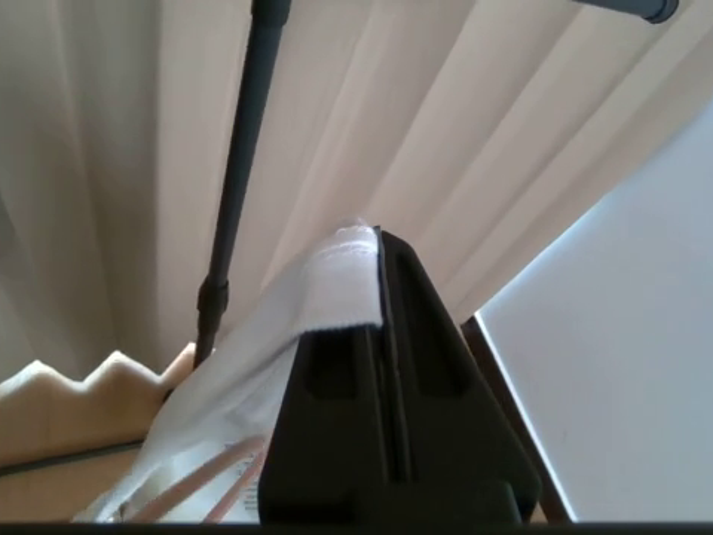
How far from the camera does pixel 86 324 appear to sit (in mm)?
1018

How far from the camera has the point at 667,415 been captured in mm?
1083

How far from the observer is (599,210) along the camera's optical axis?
1.208 m

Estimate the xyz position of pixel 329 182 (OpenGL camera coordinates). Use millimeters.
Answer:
(-50, 154, -870)

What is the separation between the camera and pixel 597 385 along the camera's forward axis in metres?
1.236

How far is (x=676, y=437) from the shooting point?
1065 millimetres

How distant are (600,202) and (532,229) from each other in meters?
0.167

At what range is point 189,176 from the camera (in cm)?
74.0

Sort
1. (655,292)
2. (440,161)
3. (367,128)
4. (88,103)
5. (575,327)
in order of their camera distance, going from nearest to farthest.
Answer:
(88,103) < (367,128) < (440,161) < (655,292) < (575,327)

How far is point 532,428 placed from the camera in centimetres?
143.7

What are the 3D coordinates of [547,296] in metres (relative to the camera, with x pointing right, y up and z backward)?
(0.532, -0.081, -1.371)

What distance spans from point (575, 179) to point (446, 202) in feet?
1.025

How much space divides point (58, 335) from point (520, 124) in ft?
3.308

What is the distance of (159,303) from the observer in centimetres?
98.7

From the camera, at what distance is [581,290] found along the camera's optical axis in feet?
4.162

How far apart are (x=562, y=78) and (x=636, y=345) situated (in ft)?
2.175

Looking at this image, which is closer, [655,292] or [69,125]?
[69,125]

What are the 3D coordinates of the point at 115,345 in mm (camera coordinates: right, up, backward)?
(-614, -199, -1189)

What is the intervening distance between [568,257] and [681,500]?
0.596 m

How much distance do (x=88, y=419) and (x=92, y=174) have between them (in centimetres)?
70.5

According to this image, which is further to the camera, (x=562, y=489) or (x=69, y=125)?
(x=562, y=489)

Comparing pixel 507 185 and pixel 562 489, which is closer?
pixel 507 185

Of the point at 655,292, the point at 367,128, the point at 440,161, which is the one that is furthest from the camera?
the point at 655,292
